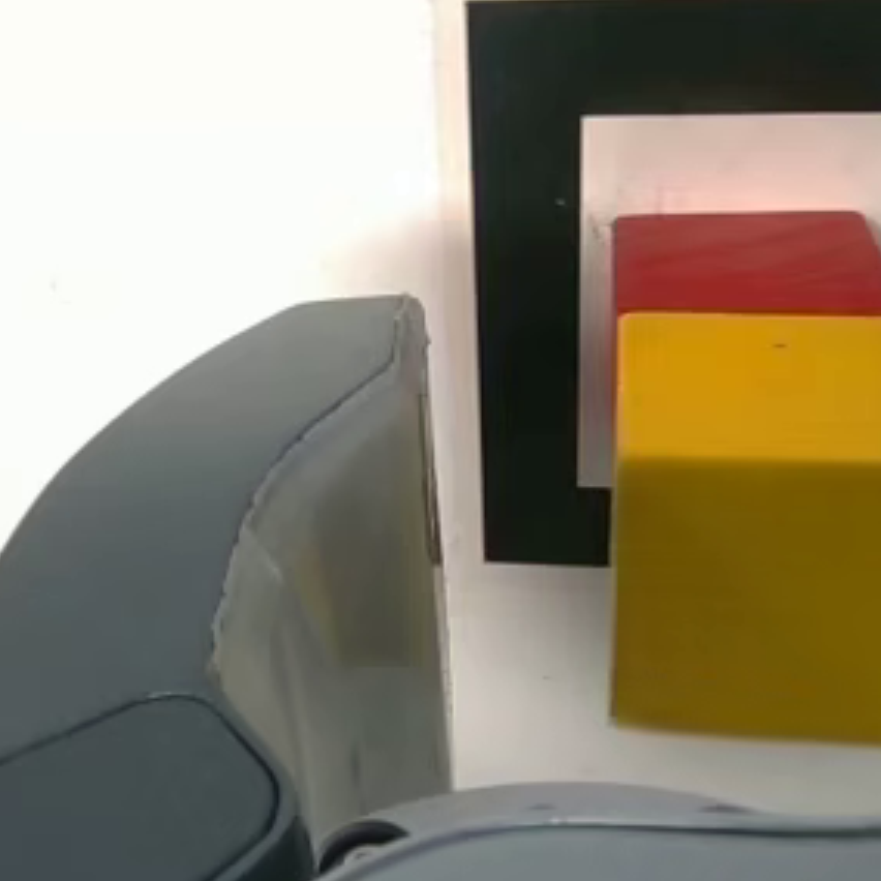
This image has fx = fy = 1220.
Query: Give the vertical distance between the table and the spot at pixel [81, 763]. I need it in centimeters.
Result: roughly 14.5 centimetres
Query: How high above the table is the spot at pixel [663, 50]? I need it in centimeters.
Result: roughly 0.0 centimetres
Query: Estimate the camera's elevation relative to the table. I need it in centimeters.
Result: roughly 19.3 centimetres
